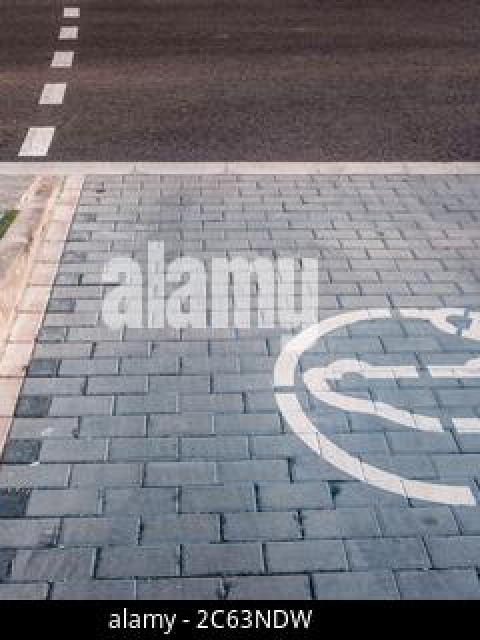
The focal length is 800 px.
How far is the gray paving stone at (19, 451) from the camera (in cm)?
457.2
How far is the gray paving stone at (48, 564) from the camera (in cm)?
382.4
